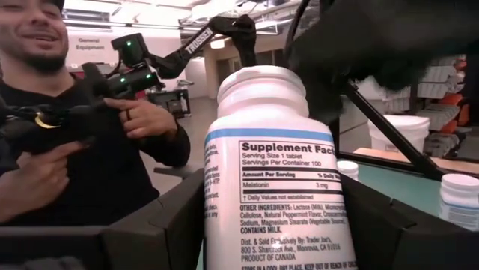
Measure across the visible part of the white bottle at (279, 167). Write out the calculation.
True size ≈ 4.5 cm
Edges: (205, 168), (336, 167)
Size in the image = √((336 - 205)² + (168 - 167)²) = 131 px
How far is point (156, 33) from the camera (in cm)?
474.6
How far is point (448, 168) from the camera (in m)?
0.504
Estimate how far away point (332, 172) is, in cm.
8.2
